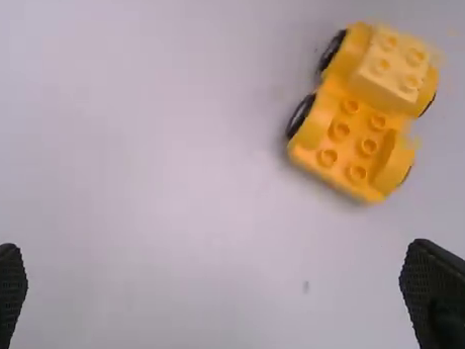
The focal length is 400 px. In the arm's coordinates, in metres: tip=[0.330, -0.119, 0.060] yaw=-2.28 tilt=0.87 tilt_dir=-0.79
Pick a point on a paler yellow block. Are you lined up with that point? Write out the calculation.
Paler yellow block: pixel (396, 66)
Spot straight below the gripper: (195, 277)
Gap right in the image ~ 0.097 m
Gap up in the image ~ 0.095 m
Image right, in the arm's axes = (cos(yaw), sin(yaw)) = (cos(-2.28), sin(-2.28)) = (-0.651, -0.759)
Image up, in the arm's axes = (-sin(yaw), cos(yaw)) = (0.759, -0.651)
Move = gap right * image right + gap up * image up = 0.097 * (-0.651, -0.759) + 0.095 * (0.759, -0.651) = (0.009, -0.135) m
New position = tip + move = (0.330, -0.119) + (0.009, -0.135) = (0.339, -0.254) m
Distance to move = sqrt(0.009**2 + (-0.135)**2) = 0.135 m
Lined up (within 0.02 m)? 0.135 >= 0.02, so no
